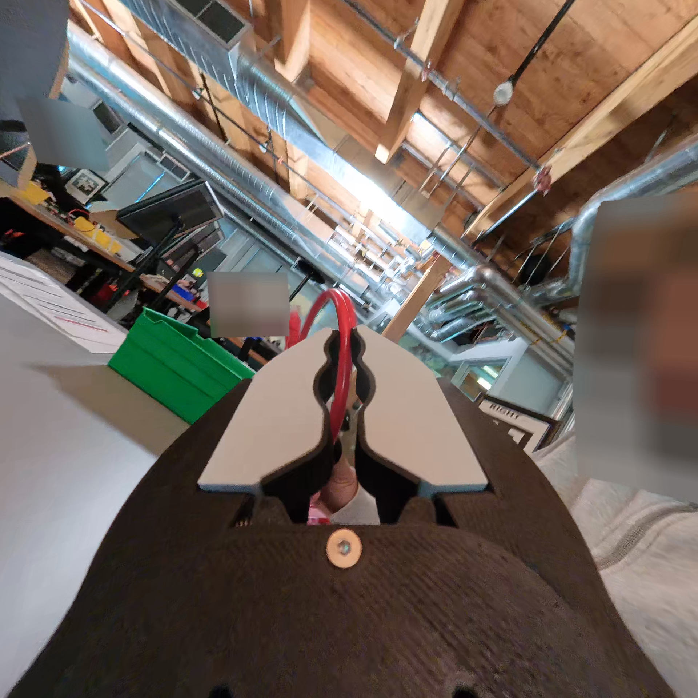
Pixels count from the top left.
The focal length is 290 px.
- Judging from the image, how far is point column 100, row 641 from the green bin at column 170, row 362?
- ~0.472 meters
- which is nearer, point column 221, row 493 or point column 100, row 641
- point column 100, row 641
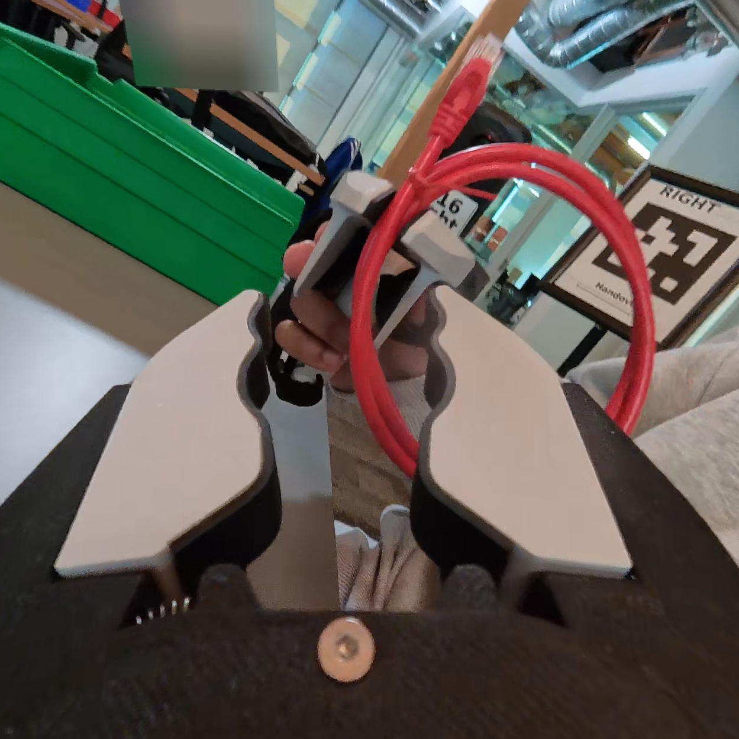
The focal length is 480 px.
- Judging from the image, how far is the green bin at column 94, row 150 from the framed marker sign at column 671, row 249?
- ~0.846 meters
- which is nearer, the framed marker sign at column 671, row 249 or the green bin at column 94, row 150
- the green bin
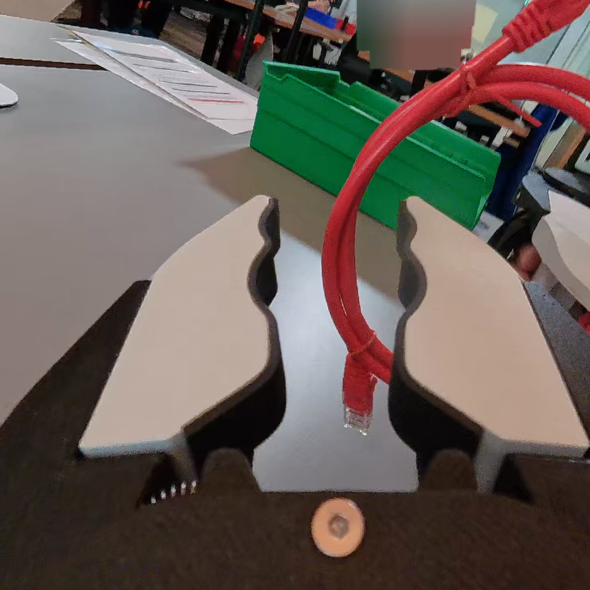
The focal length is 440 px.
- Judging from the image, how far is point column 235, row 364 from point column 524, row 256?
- ~0.197 meters
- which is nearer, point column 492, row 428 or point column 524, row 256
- point column 492, row 428
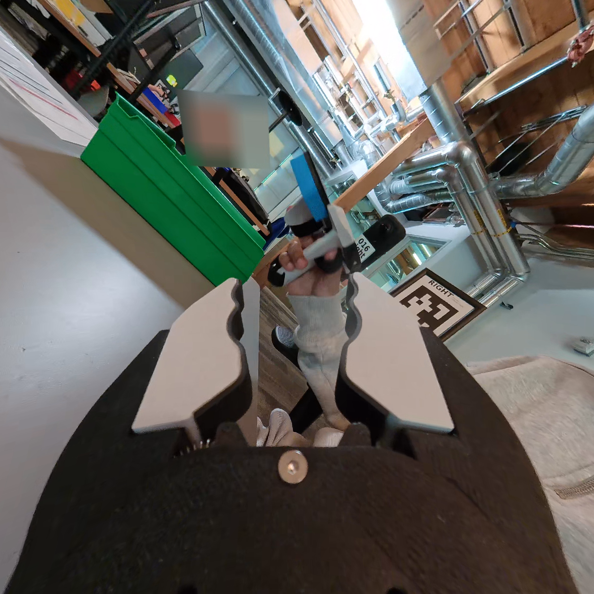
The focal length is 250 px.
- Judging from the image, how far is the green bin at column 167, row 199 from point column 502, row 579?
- ~0.441 meters
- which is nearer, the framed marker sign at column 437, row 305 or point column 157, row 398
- point column 157, row 398
